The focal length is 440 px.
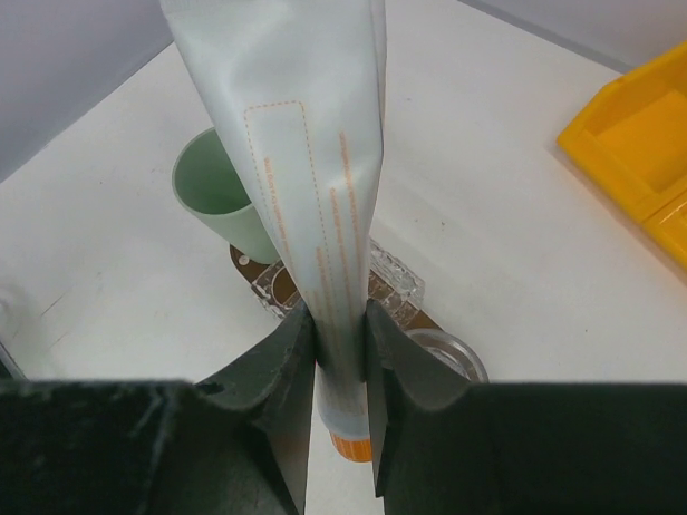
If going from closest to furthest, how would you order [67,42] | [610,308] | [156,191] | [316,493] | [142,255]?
1. [316,493]
2. [610,308]
3. [142,255]
4. [156,191]
5. [67,42]

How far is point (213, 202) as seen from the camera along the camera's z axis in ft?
1.283

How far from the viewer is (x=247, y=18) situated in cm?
9.1

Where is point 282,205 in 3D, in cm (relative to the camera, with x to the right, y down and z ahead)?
(-1.5, -1.3, 10.8)

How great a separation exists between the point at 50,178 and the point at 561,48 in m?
0.672

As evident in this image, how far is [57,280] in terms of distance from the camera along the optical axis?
1.628 feet

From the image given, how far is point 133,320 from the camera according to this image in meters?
0.463

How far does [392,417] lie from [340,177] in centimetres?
5.9

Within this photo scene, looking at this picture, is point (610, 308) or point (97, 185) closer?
point (610, 308)

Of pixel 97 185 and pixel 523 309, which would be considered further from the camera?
pixel 97 185

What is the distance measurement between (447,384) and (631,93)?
48.8 centimetres

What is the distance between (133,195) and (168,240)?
0.282 ft

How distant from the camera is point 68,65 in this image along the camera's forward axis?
62.0 cm

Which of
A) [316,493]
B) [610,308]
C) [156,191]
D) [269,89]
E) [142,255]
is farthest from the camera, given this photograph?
[156,191]

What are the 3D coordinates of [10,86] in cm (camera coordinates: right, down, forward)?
(-45.1, -23.2, 58.3)

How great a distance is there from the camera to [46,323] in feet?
1.562

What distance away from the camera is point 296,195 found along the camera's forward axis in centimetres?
10.6

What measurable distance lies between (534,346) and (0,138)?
739 millimetres

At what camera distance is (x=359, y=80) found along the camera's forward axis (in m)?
0.099

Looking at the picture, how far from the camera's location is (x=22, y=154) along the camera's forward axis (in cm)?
64.0

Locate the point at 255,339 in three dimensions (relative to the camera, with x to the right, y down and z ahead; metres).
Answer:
(-0.088, 0.083, 0.438)

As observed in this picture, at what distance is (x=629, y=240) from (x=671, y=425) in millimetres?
476

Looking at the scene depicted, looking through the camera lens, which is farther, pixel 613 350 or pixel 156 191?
pixel 156 191
